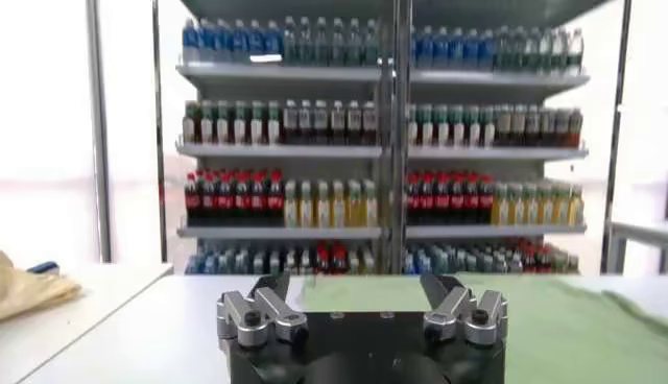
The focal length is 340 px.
(1) Depth to the surface at (299, 38), please. No need to be exact. Spell it out.
Solution: one thousand one hundred eighty-one millimetres
(2) Say the depth of the surface at (133, 312). No need to be exact. Spell it out.
Solution: four hundred seventy-three millimetres
(3) Work out how much farther the surface at (208, 42) lies from the camera than the surface at (204, 309) does. No need to be exact. Spell it out.
Solution: six hundred seventy-six millimetres
(4) Is the surface at (320, 292) further back in the scene than the surface at (43, 122)? True or false?
Solution: false
(5) Please verify whether the lens is less than 1000 millimetres from the surface at (47, 324). True or false?
Solution: true
